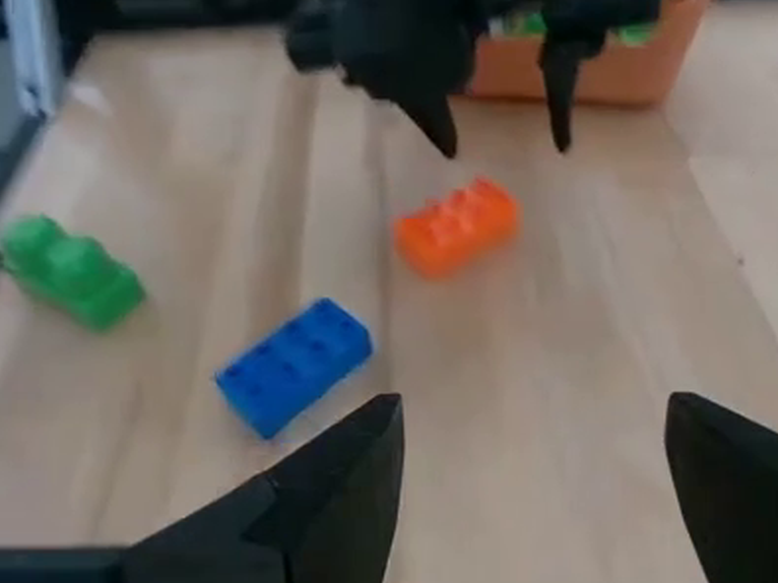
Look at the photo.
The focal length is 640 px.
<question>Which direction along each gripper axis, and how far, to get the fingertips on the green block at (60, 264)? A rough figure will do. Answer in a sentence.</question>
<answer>You'd move 204mm left, 29mm down and 189mm forward.</answer>
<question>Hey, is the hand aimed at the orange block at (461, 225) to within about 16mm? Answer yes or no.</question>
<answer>No</answer>
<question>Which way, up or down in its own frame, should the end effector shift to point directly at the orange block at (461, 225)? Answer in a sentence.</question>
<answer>The gripper should go down.</answer>
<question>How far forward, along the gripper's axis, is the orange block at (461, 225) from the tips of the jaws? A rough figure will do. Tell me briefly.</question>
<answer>Approx. 239mm.</answer>
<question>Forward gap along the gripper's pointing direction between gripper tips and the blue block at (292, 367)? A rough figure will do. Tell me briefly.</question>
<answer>154mm in the pointing direction.</answer>
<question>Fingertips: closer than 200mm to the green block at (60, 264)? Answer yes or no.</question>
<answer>No</answer>
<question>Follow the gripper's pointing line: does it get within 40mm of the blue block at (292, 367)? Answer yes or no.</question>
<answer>No</answer>
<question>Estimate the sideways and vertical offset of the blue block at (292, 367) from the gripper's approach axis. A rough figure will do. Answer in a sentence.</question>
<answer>You'd move 89mm left and 64mm down.</answer>
